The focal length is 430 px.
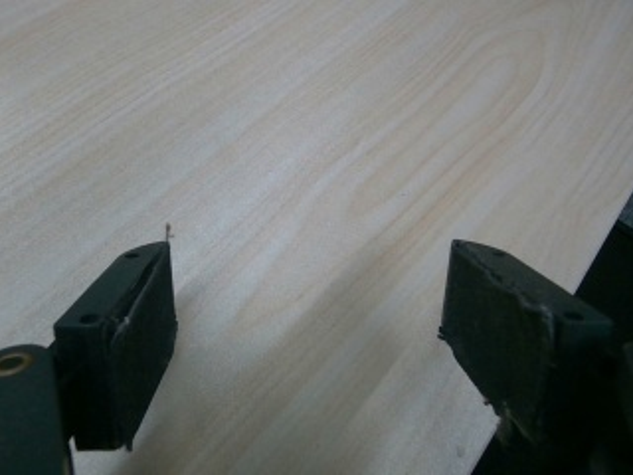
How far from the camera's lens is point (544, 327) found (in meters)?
0.068

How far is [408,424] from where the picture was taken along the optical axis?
0.112m

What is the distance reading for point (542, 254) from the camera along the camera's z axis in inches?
5.62

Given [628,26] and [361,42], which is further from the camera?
[628,26]

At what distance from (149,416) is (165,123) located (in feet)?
0.281

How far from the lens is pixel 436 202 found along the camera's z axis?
0.466ft

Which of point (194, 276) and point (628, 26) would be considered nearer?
point (194, 276)

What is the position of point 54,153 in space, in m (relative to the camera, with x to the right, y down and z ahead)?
(-0.077, -0.025, 0.119)

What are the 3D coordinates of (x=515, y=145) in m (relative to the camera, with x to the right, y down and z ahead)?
(0.070, -0.033, 0.160)

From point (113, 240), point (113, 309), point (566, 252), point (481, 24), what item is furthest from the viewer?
point (481, 24)

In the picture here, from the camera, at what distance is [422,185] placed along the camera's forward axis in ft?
0.471

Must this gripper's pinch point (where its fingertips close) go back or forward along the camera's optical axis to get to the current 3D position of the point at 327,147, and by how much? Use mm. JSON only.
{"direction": "forward", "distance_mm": 28}

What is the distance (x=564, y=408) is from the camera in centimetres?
6.9

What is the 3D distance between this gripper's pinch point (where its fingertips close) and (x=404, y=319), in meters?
0.031

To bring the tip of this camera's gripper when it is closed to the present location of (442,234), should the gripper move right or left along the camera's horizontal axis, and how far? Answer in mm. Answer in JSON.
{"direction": "right", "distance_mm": 40}

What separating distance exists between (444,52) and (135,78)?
0.382 feet

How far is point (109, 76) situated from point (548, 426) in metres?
0.147

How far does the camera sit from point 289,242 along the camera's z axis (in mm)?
125

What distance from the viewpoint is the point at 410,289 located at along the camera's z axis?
5.01 inches

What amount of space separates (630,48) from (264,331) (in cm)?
20.1

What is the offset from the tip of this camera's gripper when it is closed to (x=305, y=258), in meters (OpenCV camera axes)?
(-0.002, -0.002, 0.010)

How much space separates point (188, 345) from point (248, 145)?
0.064m

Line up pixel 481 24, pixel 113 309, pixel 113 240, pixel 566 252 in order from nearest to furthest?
pixel 113 309, pixel 113 240, pixel 566 252, pixel 481 24

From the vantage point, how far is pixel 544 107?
17.1cm

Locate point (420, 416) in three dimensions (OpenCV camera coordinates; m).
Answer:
(0.026, 0.046, 0.113)

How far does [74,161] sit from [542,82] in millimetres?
174

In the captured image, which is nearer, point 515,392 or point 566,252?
point 515,392
